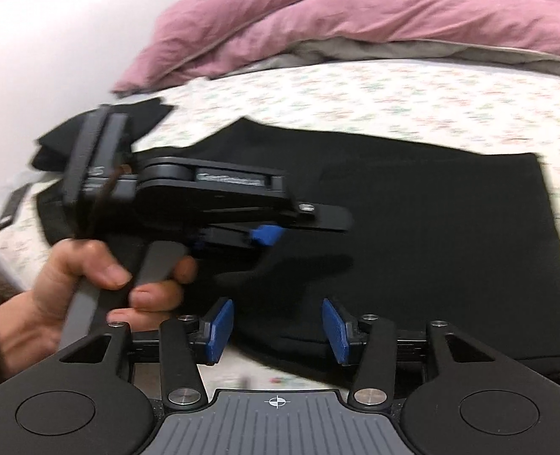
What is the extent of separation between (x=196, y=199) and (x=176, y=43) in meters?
0.907

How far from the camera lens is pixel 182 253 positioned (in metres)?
0.184

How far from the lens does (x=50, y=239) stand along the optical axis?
1.183 ft

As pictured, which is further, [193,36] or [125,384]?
[193,36]

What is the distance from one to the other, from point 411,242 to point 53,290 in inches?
9.72

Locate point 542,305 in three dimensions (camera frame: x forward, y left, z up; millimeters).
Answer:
(151, -174, -52)

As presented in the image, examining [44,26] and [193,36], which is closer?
[193,36]

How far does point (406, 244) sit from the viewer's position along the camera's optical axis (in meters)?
0.225

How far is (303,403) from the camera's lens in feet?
0.185

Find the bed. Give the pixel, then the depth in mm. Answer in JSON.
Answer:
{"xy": [427, 104], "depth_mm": 419}

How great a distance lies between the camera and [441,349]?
0.069 m

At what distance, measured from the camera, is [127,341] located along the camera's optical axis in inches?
3.02

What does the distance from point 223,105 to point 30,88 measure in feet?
4.044

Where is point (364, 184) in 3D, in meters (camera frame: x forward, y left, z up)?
(0.288, -0.080, 0.040)

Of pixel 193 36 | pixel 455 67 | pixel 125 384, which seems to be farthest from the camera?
pixel 193 36

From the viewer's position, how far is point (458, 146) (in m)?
0.314

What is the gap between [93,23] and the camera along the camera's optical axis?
3.957ft

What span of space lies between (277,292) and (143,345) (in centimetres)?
14.6
